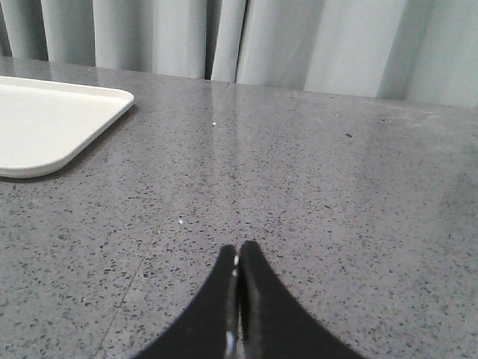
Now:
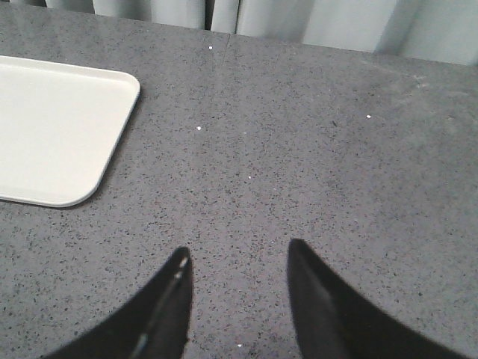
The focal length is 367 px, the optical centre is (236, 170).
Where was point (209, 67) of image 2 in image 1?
[209, 98]
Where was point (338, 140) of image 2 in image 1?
[357, 146]
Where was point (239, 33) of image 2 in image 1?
[238, 82]
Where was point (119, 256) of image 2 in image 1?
[82, 225]
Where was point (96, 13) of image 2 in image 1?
[97, 66]
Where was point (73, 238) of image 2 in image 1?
[22, 207]
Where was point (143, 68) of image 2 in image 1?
[139, 95]
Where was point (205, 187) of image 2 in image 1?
[203, 172]
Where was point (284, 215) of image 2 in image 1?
[305, 198]
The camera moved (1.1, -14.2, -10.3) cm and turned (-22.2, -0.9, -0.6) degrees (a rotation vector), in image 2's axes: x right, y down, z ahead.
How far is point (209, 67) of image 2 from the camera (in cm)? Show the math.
Match in image 1: (209, 98)
Lens distortion: small
With the camera's turn undone = (209, 98) rotated by (22.2, 0.9, 0.6) degrees = (212, -71)
Disparity in y = -71 - 67 = -138 px
Pixels from centre = -71 - 170 = -241 px
Depth = (focal length * move down - pixels from centre * move ahead) / disparity = (367 * (-14.2) - (-241) * (-10.3)) / (-138) = (-5211.4 - 2482.3) / (-138) = -7693.7 / (-138) = 55.8 cm
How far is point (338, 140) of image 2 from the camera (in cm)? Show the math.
Match in image 1: (357, 146)
Lens distortion: small
With the camera's turn undone = (357, 146) rotated by (22.2, 0.9, 0.6) degrees = (378, -8)
Disparity in y = -8 - 140 = -148 px
Pixels from centre = -8 - 170 = -178 px
Depth = (focal length * move down - pixels from centre * move ahead) / disparity = (367 * (-14.2) - (-178) * (-10.3)) / (-148) = (-5211.4 - 1833.4) / (-148) = -7044.8 / (-148) = 47.6 cm
